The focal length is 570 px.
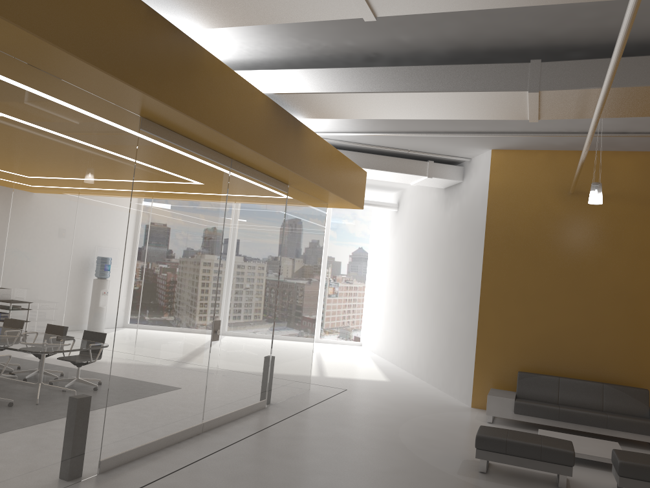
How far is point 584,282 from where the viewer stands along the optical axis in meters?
9.41

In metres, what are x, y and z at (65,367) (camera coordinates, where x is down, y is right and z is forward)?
(1.01, -2.13, 4.71)

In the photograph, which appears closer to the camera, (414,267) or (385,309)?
(414,267)

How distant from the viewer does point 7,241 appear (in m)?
4.11

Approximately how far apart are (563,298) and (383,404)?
3.45 meters

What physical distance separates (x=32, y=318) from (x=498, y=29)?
4.85 m

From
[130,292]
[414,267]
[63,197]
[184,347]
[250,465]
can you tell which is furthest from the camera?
[414,267]

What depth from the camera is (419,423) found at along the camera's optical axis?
830 cm

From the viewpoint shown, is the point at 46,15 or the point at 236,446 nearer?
the point at 46,15

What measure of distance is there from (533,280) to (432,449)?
3944 millimetres

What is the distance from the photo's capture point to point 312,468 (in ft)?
19.3

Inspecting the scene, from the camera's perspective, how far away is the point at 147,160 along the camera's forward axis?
551 cm

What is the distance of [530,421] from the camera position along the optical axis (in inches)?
336

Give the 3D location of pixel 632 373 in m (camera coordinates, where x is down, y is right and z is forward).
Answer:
(2.04, 4.85, 9.06)

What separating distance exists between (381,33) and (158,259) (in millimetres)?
3237

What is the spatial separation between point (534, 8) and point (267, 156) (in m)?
3.23

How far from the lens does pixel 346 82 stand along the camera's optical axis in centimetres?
644

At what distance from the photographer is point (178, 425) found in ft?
20.7

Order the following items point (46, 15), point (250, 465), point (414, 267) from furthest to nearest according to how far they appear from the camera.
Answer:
1. point (414, 267)
2. point (250, 465)
3. point (46, 15)

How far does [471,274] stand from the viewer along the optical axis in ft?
34.1

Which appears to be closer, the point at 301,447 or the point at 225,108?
the point at 225,108

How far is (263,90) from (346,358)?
9.13 meters

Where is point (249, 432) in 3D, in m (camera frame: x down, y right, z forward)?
(2.29, -0.91, 6.98)
